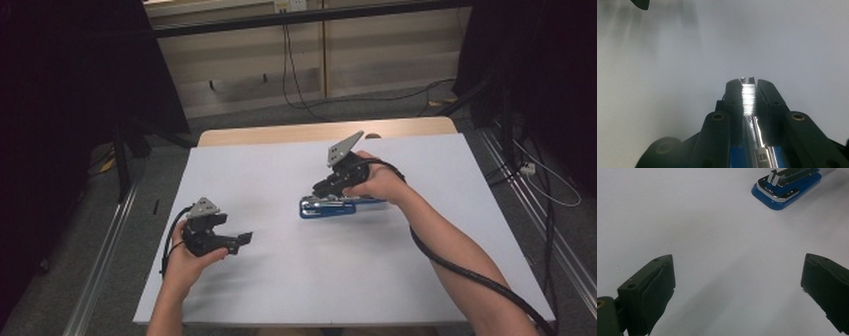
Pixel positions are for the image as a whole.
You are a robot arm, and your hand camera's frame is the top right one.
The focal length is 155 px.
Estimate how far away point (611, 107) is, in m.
0.184
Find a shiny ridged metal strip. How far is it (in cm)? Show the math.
Pixel: (747, 99)
Edges: (748, 84), (748, 115)
Span in the image = 115 - 84 = 31 px
Actual span ≈ 2.0 cm
Distance = focal length × actual span / span in the image = 155 × 2.0 / 31 = 10.0 cm
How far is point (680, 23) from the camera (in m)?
0.262
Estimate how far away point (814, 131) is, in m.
0.061
